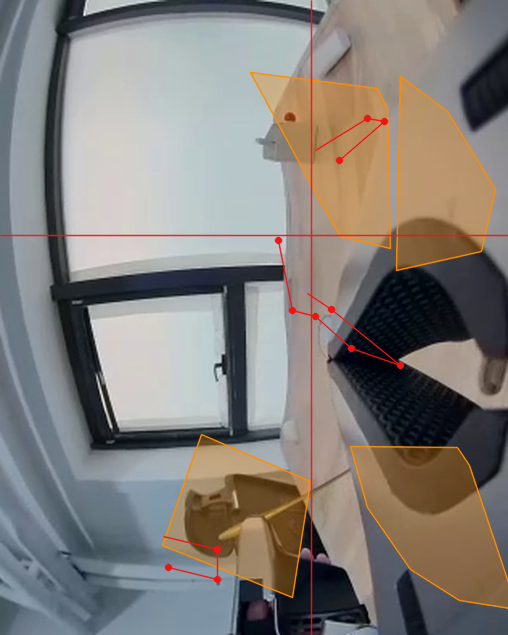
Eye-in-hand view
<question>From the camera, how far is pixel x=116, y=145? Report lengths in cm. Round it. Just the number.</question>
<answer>94</answer>
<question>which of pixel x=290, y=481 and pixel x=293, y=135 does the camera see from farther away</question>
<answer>pixel x=290, y=481</answer>
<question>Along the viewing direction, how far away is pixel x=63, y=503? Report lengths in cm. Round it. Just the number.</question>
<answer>83</answer>
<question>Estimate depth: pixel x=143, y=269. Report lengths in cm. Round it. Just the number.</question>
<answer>105</answer>
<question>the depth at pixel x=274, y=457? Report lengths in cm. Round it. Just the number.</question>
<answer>110</answer>
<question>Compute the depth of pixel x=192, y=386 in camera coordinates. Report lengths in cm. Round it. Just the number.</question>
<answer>120</answer>
